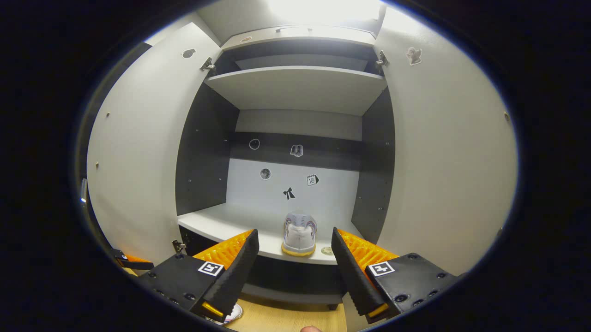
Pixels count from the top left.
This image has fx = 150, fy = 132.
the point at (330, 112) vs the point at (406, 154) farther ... the point at (330, 112)
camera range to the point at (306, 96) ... 405 mm
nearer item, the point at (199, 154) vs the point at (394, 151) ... the point at (394, 151)
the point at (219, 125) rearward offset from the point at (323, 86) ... 98 mm
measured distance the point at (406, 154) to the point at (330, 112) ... 383 mm
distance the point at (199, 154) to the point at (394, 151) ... 496 mm
